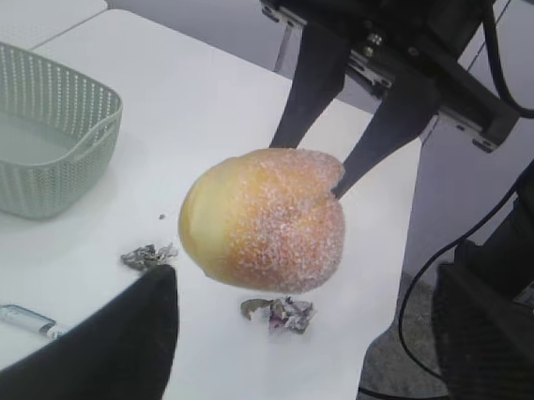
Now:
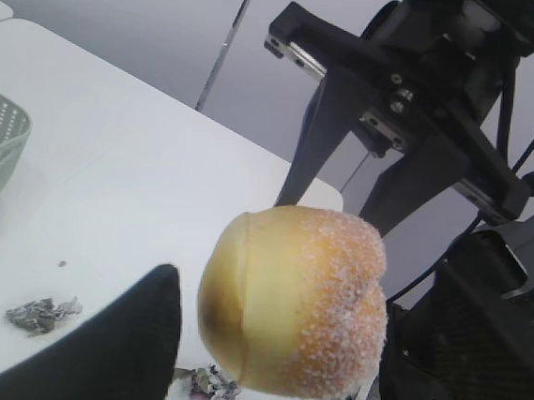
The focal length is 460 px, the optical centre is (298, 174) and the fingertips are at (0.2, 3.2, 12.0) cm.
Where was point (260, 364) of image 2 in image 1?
[207, 258]
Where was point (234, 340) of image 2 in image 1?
[191, 244]
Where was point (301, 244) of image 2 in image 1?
[239, 173]
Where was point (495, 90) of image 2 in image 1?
[474, 21]
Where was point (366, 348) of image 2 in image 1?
[302, 251]
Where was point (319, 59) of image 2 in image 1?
[305, 18]
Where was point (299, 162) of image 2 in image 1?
[288, 111]
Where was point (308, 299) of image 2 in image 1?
[235, 212]
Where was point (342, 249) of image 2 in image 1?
[274, 176]
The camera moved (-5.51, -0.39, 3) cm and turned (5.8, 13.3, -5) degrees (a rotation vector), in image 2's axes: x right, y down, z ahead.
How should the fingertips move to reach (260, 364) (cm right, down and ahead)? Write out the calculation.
Same point in image 1: (207, 258)
Lens distortion: small
Corrected for the turn = (207, 258) rotated by (-5.8, -13.3, 5) degrees = (74, 302)
Parallax in x = 74 − 260 = -186 px
Pixels from centre = 74 − 298 = -224 px
Depth = (focal length × move right − pixels from centre × move ahead) ÷ parallax = (460 × (-5.51) − (-224) × 3) ÷ (-186) = (-2534.6 − (-672)) ÷ (-186) = -1862.6 ÷ (-186) = 10.0 cm
Right of the camera = (x − centre x) × depth ÷ focal length = (260 − 298) × 10.0 ÷ 460 = -0.8 cm
Down from the camera = (y − centre y) × depth ÷ focal length = (364 − 174) × 10.0 ÷ 460 = 4.1 cm
Offset = (right, down, depth) − fingertips = (-0.8, 4.1, 10.0) − (0.2, 3.2, 12.0) = (-1.0, 0.9, -2.0) cm
Would the fingertips close on that exact spot? yes
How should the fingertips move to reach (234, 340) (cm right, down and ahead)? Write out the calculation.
Same point in image 1: (191, 244)
Lens distortion: small
Corrected for the turn = (191, 244) rotated by (-5.8, -13.3, 5) degrees = (57, 286)
Parallax in x = 57 − 234 = -177 px
Pixels from centre = 57 − 298 = -241 px
Depth = (focal length × move right − pixels from centre × move ahead) ÷ parallax = (460 × (-5.51) − (-241) × 3) ÷ (-177) = (-2534.6 − (-723)) ÷ (-177) = -1811.6 ÷ (-177) = 10.2 cm
Right of the camera = (x − centre x) × depth ÷ focal length = (234 − 298) × 10.2 ÷ 460 = -1.4 cm
Down from the camera = (y − centre y) × depth ÷ focal length = (340 − 174) × 10.2 ÷ 460 = 3.7 cm
Offset = (right, down, depth) − fingertips = (-1.4, 3.7, 10.2) − (0.2, 3.2, 12.0) = (-1.6, 0.5, -1.8) cm
Would the fingertips close on that exact spot? yes
